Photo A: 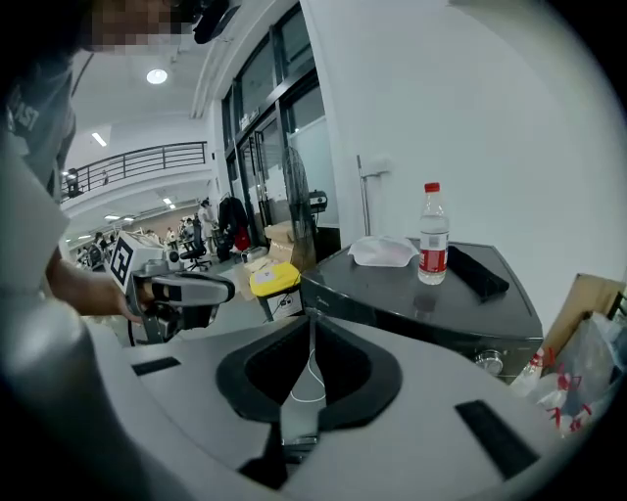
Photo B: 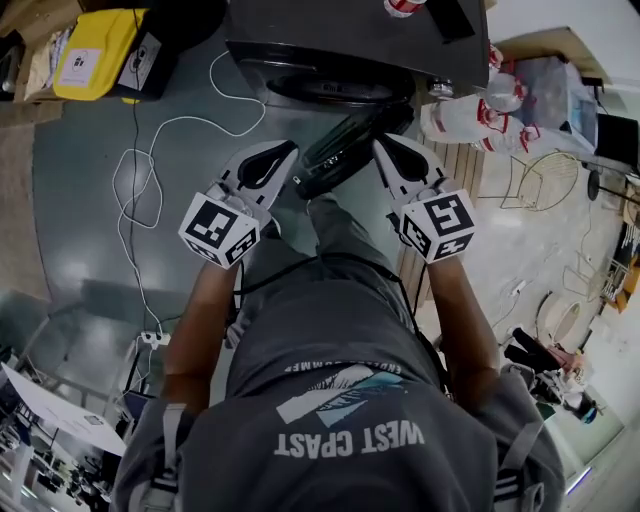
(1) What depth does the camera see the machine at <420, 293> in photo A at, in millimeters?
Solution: 273 millimeters.
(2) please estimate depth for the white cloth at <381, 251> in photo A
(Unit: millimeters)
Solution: 413 millimeters.
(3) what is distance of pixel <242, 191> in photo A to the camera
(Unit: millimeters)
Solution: 3040 millimeters.
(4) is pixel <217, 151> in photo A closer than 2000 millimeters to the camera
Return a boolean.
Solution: False
